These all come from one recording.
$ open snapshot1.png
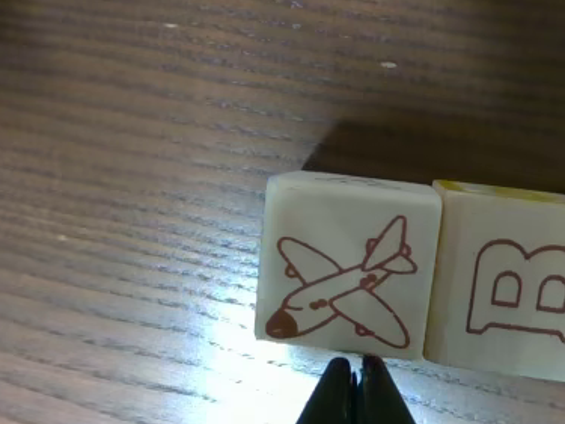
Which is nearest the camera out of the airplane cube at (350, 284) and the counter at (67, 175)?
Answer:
the airplane cube
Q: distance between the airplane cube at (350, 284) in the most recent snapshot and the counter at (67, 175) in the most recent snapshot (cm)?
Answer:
about 7.9 cm
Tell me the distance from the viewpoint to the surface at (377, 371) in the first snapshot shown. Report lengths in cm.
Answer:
about 8.2 cm
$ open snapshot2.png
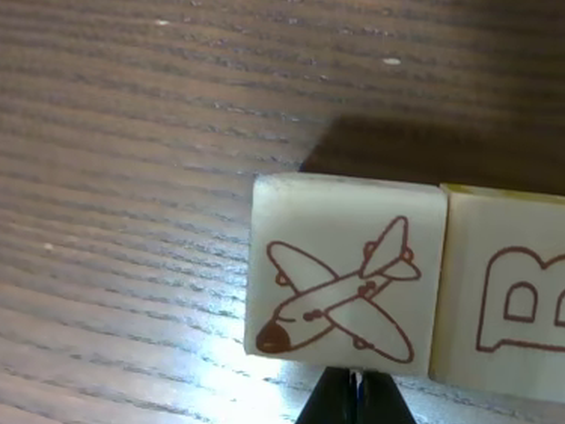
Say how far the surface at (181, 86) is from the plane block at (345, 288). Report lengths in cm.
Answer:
about 6.1 cm
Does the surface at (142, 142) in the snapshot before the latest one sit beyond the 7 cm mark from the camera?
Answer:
yes
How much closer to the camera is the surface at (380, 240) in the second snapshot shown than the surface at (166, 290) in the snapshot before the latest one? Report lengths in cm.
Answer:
5.1 cm
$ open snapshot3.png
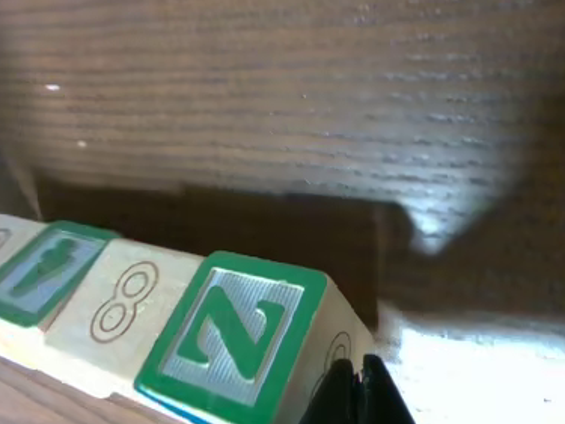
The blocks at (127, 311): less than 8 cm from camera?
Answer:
no
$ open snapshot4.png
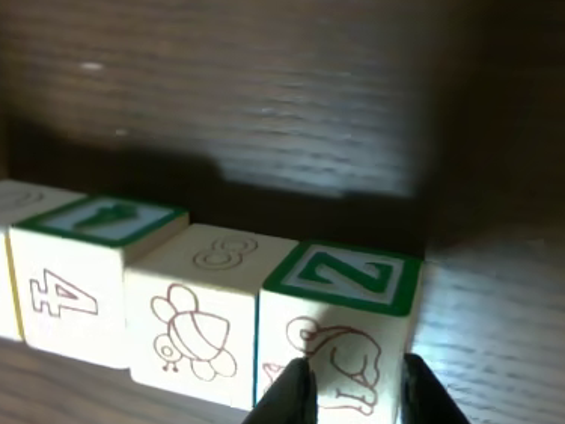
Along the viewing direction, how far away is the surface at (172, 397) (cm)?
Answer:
about 15.5 cm
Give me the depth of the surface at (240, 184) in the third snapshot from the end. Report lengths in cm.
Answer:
about 10.9 cm
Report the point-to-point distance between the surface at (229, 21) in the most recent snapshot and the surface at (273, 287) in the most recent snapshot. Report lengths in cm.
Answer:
about 6.1 cm
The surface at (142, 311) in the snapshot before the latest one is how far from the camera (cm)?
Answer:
about 10.5 cm
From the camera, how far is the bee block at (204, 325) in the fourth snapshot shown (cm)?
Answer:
about 10.2 cm
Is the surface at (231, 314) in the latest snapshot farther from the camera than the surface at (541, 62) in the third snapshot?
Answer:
yes
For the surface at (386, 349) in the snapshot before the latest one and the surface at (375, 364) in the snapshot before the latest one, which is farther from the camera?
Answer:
the surface at (386, 349) in the snapshot before the latest one
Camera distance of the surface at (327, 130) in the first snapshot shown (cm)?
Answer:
about 11.0 cm
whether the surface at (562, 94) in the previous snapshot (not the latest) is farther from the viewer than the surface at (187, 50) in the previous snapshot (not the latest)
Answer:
no
